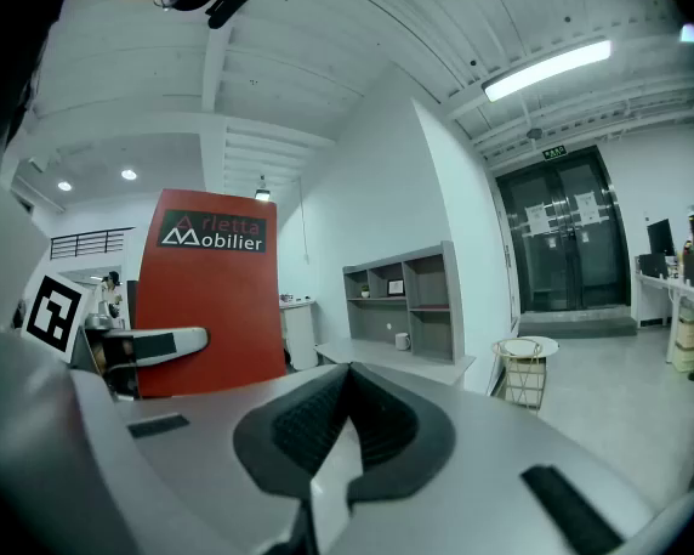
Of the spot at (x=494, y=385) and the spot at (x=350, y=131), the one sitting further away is the spot at (x=350, y=131).
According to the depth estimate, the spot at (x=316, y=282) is 237 cm from the camera.
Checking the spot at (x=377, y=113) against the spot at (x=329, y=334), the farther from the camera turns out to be the spot at (x=329, y=334).
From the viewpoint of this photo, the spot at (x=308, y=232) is 243 cm away.
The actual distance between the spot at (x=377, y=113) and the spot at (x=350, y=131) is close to 41 cm.
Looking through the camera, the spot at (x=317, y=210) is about 218 cm away.
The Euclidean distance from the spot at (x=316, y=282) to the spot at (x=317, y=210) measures 91 cm.
